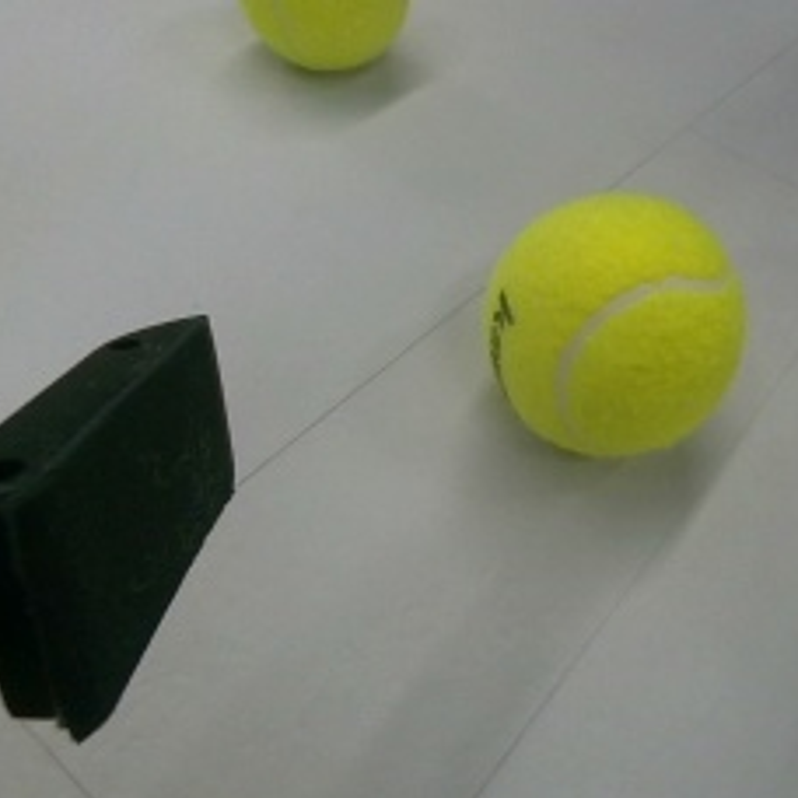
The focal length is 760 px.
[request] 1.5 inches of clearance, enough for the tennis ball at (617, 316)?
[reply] No
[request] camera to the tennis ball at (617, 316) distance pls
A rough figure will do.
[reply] 0.17 metres
